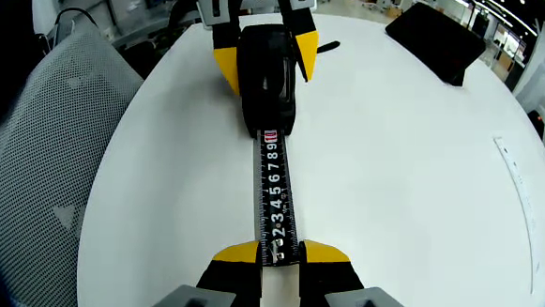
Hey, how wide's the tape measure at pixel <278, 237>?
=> 0.023 m
